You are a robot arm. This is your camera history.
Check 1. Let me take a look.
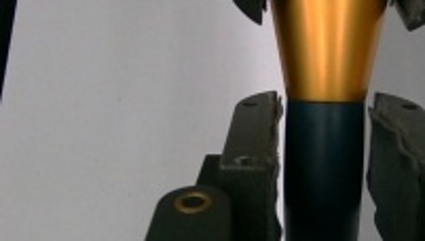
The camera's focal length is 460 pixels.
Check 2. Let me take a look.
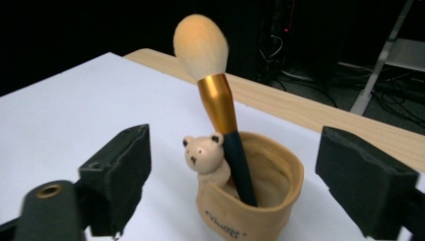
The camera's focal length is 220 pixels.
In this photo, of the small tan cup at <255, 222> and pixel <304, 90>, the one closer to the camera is the small tan cup at <255, 222>.
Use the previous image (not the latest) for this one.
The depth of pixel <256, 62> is 188 mm.
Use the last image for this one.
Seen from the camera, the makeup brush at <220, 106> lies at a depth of 163 mm.
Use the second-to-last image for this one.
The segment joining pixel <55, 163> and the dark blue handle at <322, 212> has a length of 126 mm.
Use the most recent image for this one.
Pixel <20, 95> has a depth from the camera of 415 mm.
